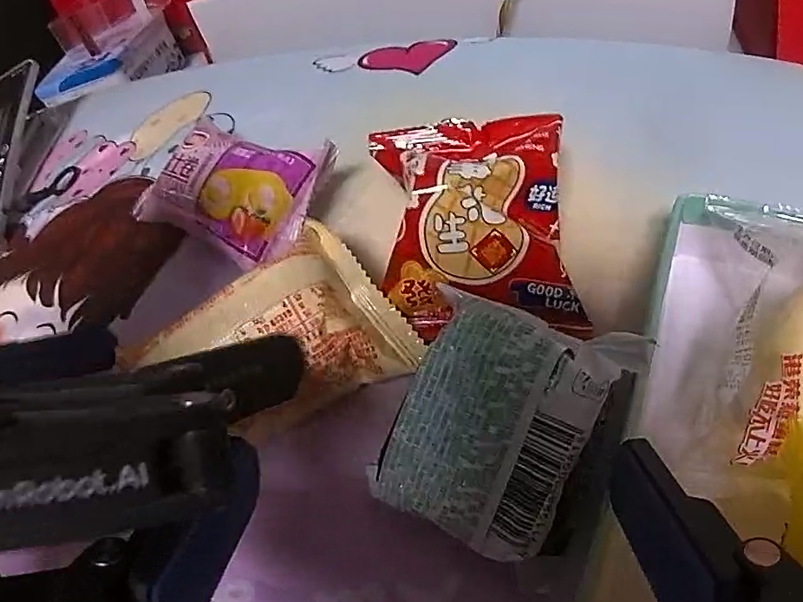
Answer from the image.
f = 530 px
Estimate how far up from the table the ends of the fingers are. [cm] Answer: Approximately 3cm
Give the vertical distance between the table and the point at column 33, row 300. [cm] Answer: Approximately 0cm
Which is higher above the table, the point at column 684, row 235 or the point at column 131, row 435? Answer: The point at column 131, row 435
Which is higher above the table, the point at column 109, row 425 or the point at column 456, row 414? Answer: The point at column 109, row 425
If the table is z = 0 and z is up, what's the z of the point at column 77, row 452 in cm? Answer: Approximately 10cm
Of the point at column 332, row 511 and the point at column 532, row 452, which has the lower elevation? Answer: The point at column 332, row 511
